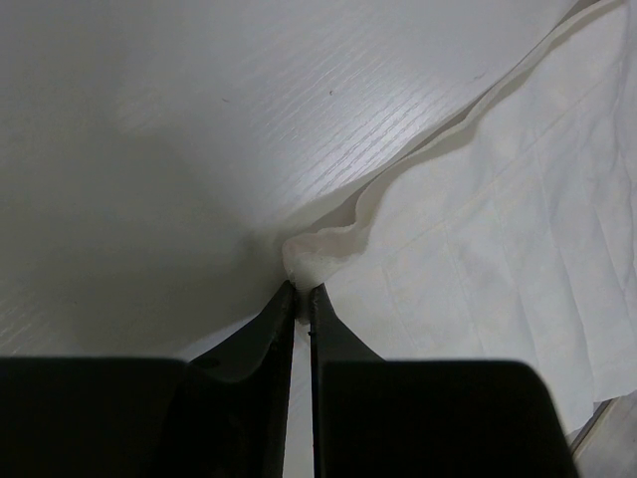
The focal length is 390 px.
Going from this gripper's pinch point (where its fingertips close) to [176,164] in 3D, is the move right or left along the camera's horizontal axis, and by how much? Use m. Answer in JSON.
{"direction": "left", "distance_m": 0.035}

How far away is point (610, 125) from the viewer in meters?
0.239

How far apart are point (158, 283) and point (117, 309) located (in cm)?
1.4

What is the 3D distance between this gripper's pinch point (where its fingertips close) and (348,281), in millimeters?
22

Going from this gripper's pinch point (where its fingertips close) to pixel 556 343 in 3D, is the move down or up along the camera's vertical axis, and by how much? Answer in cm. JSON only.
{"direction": "down", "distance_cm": 6.0}

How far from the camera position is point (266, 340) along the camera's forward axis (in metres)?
0.088

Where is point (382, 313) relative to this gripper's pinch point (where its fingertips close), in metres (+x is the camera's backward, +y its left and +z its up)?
(-0.031, -0.036, -0.016)

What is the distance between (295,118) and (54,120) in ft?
0.221

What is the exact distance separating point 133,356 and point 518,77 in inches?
7.84

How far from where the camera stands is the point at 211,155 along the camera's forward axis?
0.386ft

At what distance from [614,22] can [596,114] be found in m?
0.047

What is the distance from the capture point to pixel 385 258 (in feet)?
0.553

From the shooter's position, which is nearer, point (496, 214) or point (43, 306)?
point (43, 306)

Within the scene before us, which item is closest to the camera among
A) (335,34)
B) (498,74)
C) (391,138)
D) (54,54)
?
(54,54)

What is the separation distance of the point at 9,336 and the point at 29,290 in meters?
0.014

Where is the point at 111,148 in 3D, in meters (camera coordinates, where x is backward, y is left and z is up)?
(-0.103, 0.055, 0.025)

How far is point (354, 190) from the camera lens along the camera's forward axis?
0.151 meters

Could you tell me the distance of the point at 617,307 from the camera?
323 millimetres

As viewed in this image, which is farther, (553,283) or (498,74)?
(553,283)

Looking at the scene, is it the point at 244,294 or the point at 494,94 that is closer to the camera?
the point at 244,294

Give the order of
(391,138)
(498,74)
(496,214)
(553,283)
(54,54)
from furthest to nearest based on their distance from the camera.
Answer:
(553,283) > (496,214) > (498,74) > (391,138) > (54,54)

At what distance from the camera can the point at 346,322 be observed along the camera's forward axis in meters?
0.168

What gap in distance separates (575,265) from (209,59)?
271 millimetres

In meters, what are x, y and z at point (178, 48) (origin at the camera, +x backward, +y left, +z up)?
(-0.104, 0.038, 0.052)

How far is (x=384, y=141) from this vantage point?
5.98 inches

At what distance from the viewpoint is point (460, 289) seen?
20.8 centimetres

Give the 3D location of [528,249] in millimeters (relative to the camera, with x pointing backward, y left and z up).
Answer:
(-231, -124, -4)
